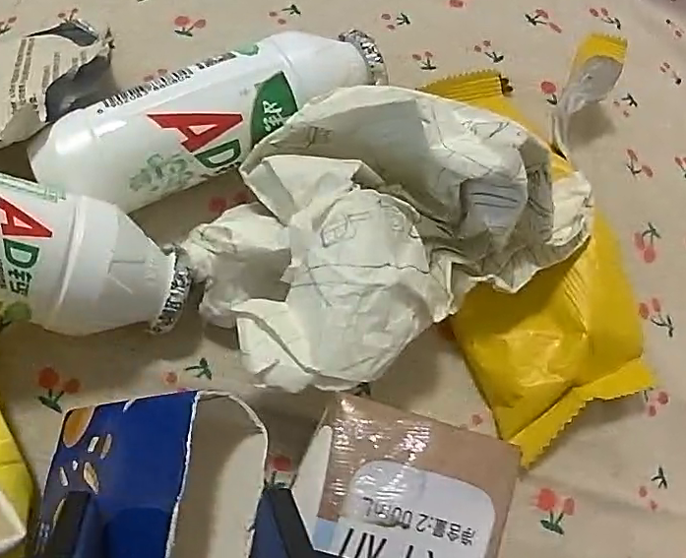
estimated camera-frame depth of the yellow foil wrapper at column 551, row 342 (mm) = 168
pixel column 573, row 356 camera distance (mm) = 166
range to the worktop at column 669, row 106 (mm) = 245
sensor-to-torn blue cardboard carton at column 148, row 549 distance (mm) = 99
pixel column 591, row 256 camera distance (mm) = 174
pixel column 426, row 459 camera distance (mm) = 128
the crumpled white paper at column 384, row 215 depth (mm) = 148
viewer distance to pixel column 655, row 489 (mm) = 170
